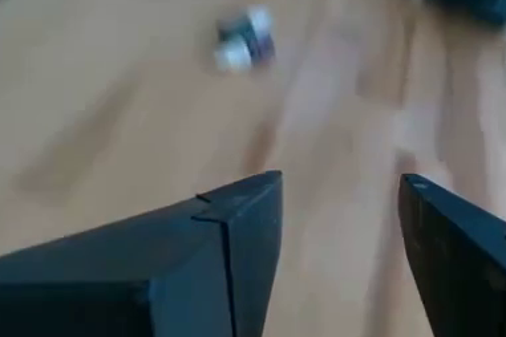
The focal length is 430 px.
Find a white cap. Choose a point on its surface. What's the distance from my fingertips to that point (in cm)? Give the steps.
Where the fingertips would meet: pixel (347, 188), depth ≈ 10.9 cm
White cap: pixel (234, 60), depth ≈ 32.9 cm
Ahead = object depth − fingertip depth = 32.9 − 10.9 = 22.0 cm
Right of the fingertips ≈ -6.5 cm
Down from the fingertips ≈ -6.1 cm
Straight-line distance = √(ahead² + right² + down²) = √(22.0² + (-6.5)² + (-6.1)²) = 23.7 cm
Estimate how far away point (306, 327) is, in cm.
23.3
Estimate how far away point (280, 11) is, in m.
0.380
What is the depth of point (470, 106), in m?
0.376
